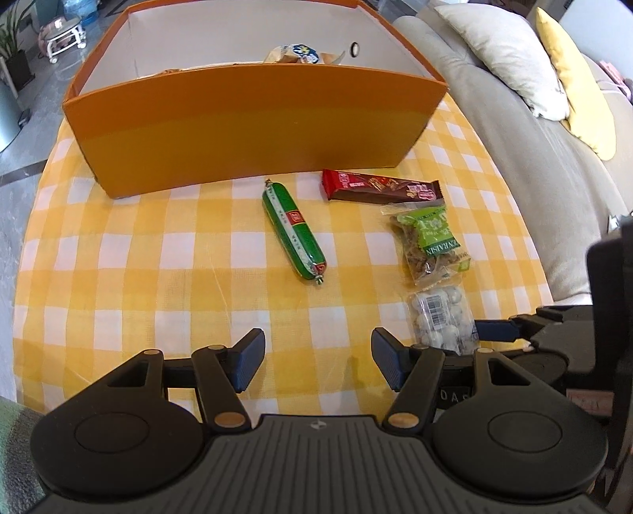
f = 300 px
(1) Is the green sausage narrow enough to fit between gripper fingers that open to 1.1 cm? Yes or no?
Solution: No
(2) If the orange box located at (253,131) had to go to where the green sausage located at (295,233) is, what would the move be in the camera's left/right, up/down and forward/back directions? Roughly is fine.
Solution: Right 3 cm, down 8 cm, forward 2 cm
